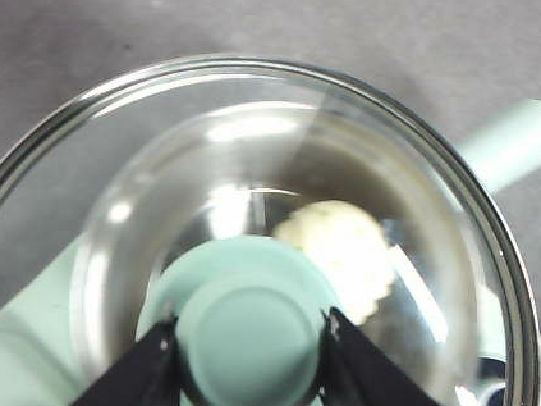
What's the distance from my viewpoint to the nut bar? Not in view.
